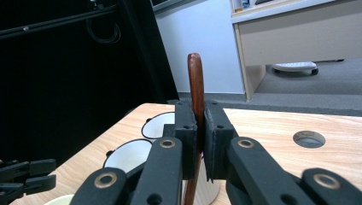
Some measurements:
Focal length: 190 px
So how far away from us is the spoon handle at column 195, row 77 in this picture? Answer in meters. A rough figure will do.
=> About 0.09 meters from the camera.
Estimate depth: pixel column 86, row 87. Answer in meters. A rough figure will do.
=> 1.40 meters or so.
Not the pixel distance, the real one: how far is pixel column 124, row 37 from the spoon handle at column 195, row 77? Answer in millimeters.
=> approx 1674 millimeters
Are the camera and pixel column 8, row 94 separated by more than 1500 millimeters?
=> Nope.
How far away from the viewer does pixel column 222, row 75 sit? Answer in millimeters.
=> Its depth is about 1640 millimeters.
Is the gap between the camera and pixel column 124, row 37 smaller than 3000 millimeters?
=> Yep.
